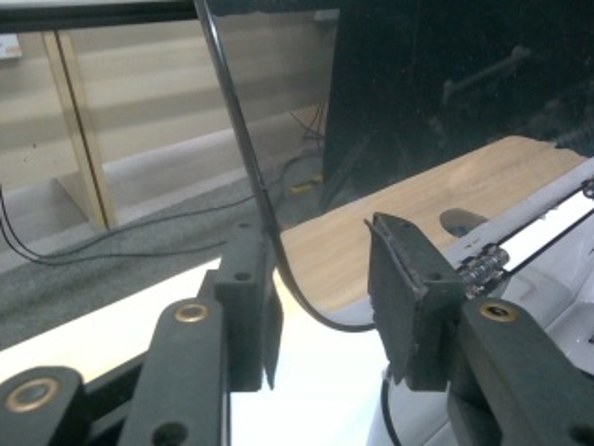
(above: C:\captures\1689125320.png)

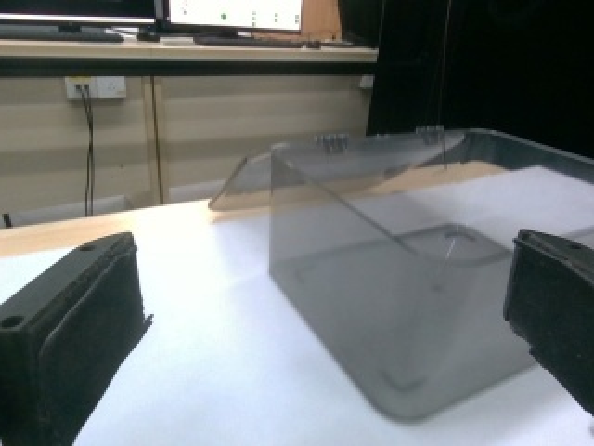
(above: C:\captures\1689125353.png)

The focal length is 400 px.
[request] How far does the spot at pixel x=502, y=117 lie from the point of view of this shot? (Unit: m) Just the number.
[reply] 1.361
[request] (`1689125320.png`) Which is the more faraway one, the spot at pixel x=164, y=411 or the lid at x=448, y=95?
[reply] lid at x=448, y=95
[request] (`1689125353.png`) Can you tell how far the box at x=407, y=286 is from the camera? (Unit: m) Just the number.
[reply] 0.178
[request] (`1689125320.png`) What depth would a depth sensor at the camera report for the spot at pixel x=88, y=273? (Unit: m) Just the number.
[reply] 1.204
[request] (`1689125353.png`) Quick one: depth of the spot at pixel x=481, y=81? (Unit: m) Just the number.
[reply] 1.385
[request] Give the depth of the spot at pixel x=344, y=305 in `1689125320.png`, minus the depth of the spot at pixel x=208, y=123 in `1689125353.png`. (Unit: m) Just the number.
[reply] -1.370
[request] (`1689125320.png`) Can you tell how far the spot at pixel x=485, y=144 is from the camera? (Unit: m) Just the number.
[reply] 0.175
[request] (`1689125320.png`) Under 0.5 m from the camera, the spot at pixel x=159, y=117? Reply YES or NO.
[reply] NO
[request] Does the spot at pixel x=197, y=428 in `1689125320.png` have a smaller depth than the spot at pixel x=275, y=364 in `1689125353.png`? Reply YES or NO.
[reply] YES
